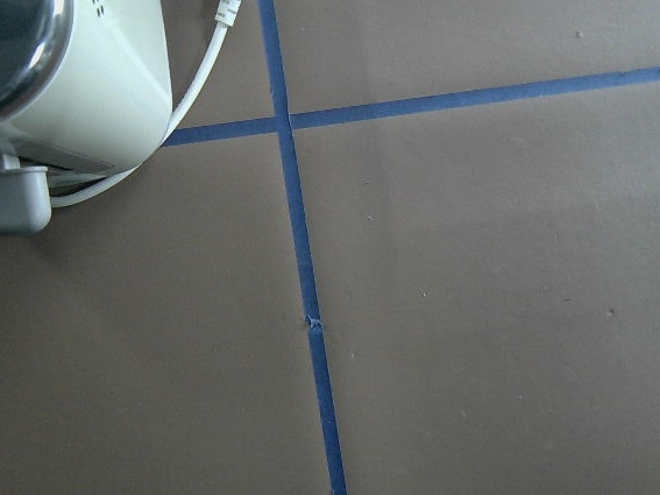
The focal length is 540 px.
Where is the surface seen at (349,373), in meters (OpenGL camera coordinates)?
(0.013, -0.084, -0.362)

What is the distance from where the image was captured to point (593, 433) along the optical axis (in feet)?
1.23

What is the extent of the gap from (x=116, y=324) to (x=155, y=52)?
17.0 centimetres

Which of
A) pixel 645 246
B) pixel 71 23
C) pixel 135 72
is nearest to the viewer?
pixel 71 23

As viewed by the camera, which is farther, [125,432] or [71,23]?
[125,432]

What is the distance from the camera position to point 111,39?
215 millimetres

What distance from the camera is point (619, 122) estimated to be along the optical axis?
36.8 cm

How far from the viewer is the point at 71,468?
351 mm

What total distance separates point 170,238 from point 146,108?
9.7cm

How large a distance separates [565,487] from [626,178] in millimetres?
218

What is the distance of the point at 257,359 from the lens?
357 mm

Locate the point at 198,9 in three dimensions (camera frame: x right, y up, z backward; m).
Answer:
(-0.083, 0.151, -0.345)

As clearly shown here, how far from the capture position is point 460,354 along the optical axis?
36.6cm

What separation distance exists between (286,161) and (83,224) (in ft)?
0.45

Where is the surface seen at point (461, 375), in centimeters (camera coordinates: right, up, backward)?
(8.9, -8.7, -36.7)

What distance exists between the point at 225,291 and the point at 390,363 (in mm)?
120

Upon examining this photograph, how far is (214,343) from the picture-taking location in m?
0.35

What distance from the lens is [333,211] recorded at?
357mm

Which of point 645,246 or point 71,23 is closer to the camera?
point 71,23

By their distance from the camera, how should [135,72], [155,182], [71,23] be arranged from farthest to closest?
[155,182], [135,72], [71,23]

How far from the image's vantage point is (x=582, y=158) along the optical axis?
367 millimetres

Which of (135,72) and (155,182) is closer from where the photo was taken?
(135,72)

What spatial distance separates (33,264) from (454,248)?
27.3 centimetres
